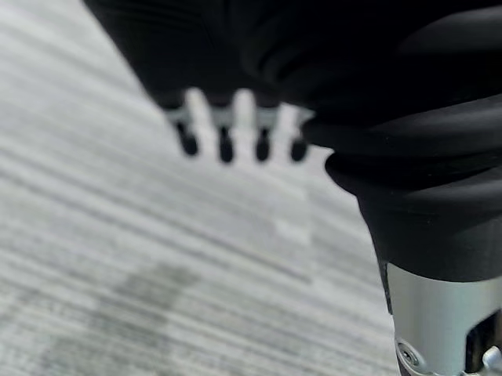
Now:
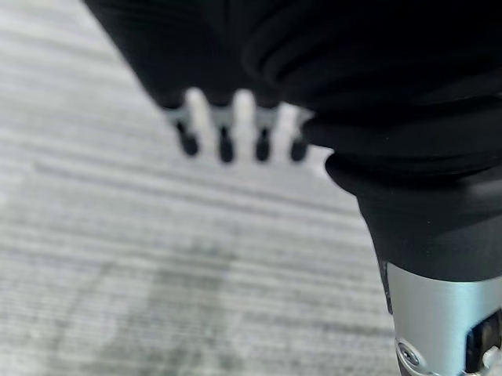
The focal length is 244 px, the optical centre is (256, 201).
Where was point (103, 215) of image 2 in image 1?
[41, 232]
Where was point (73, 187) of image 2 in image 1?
[21, 197]
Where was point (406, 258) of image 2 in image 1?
on the gripper
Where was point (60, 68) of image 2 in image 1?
[52, 74]
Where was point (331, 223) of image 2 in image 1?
[278, 283]
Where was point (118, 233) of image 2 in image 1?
[51, 255]
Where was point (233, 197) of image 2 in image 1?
[187, 237]
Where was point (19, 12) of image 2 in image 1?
[31, 12]
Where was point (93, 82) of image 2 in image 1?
[82, 95]
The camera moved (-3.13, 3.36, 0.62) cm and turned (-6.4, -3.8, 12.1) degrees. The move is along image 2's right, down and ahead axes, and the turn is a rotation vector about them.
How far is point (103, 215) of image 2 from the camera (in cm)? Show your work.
In image 1: (41, 232)
Lens distortion: small
With the camera's turn undone = (41, 232) rotated by (6.4, 3.8, -12.1) degrees = (79, 243)
Shift in y = 243 − 215 = 28 px
Pixels from centre = 243 − 201 = 42 px
Depth = (focal length × move down − pixels from centre × move ahead) / shift = (244 × 3.36 − 42 × 0.62) / 28 = (819.84 − 26.04) / 28 = 793.8 / 28 = 28.3 cm
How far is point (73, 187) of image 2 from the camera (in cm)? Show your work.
In image 1: (21, 197)
Lens distortion: small
With the camera's turn undone = (21, 197) rotated by (6.4, 3.8, -12.1) degrees = (52, 216)
Shift in y = 216 − 187 = 29 px
Pixels from centre = 216 − 201 = 15 px
Depth = (focal length × move down − pixels from centre × move ahead) / shift = (244 × 3.36 − 15 × 0.62) / 29 = (819.84 − 9.3) / 29 = 810.54 / 29 = 27.9 cm
